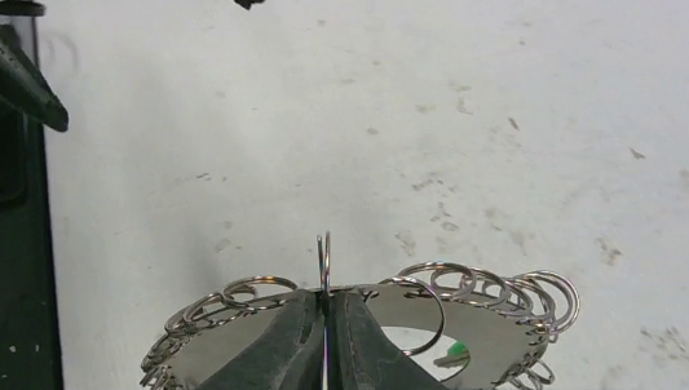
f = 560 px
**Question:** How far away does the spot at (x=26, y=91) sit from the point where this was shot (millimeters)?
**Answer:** Estimated at 149 millimeters.

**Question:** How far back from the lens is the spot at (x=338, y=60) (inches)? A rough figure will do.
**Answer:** The camera is 19 inches from the spot at (x=338, y=60).

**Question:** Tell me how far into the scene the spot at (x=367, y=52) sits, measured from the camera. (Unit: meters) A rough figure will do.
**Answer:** Close to 0.49 meters.

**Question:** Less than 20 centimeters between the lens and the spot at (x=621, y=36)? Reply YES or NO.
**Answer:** NO

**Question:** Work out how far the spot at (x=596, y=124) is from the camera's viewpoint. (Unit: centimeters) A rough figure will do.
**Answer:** Maybe 44 centimeters.

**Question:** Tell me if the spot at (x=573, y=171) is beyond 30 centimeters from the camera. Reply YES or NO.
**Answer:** YES

